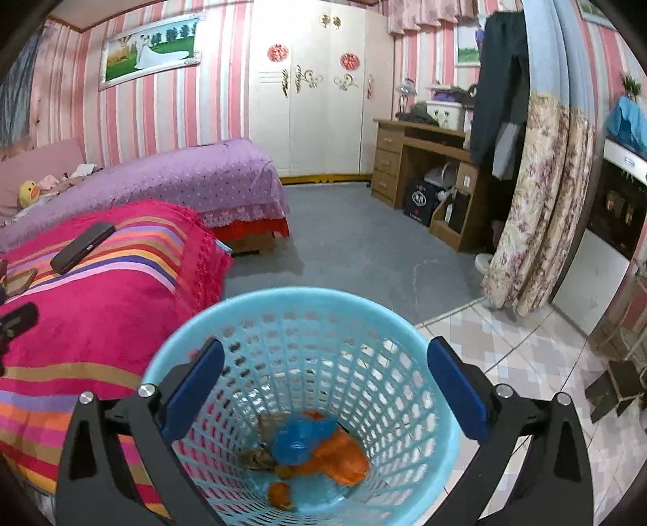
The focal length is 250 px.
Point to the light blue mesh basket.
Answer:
(307, 295)

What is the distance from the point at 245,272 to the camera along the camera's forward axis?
115.1cm

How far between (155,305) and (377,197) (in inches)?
85.07

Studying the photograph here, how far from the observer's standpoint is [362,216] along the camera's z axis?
5.957 feet

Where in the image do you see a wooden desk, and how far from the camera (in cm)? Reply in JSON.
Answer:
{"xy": [425, 170], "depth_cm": 183.0}

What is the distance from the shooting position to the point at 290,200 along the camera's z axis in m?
2.066

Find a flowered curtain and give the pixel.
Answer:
[538,211]

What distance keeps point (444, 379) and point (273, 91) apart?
253.2 centimetres

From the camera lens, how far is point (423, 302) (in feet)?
3.356

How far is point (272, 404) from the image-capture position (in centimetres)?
31.5

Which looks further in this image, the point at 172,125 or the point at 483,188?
the point at 172,125

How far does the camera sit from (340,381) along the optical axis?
0.995 feet

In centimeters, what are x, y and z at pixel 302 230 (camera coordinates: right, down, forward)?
(-13.9, -22.5, 156.5)

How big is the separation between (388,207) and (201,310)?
6.221ft

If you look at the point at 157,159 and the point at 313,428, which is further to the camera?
the point at 157,159

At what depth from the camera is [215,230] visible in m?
1.068

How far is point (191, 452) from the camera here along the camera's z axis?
6.12 inches

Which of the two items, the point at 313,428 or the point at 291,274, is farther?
the point at 291,274

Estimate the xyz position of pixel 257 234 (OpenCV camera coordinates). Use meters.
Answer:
(-0.331, -0.155, 1.207)

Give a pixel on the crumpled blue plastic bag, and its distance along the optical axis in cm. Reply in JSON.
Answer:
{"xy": [299, 441], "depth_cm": 28.2}

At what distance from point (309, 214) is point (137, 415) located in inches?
71.37
